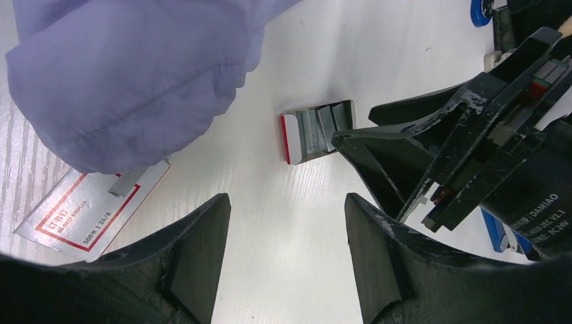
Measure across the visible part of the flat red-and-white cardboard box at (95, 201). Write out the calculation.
Real size ≈ 3.9 cm
Opposite edges: (63, 176), (124, 224)
Size in the image = √((124 − 63)² + (224 − 176)²) = 78 px
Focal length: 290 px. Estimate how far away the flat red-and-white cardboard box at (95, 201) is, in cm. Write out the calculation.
Distance = focal length × real size ÷ size in the image = 290 × 3.9 ÷ 78 = 14.5 cm
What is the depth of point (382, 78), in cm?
27.8
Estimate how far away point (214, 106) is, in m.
0.133
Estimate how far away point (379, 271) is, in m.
0.092
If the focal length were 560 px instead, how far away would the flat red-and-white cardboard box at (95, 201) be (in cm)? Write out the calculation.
Distance = focal length × real size ÷ size in the image = 560 × 3.9 ÷ 78 = 28.0 cm
